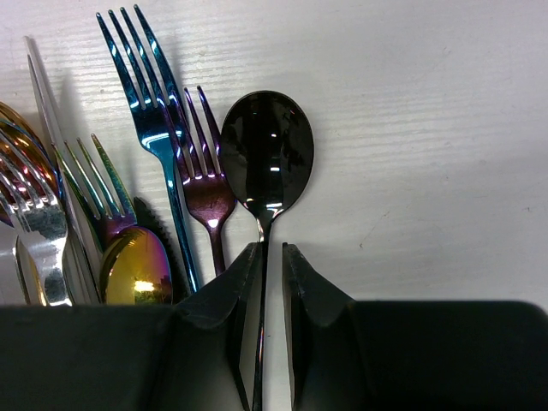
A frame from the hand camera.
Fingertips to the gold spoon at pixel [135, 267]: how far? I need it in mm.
Approx. 61 mm.

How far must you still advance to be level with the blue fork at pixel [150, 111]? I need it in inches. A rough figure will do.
Approx. 2 in.

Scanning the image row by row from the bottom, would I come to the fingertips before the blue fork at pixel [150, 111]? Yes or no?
Yes.

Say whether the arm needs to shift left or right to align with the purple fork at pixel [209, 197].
Left.

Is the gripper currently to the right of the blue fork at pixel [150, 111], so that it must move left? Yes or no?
Yes.

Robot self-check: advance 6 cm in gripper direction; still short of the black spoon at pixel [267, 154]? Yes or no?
No.

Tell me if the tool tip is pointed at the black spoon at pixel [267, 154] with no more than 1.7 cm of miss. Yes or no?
No.

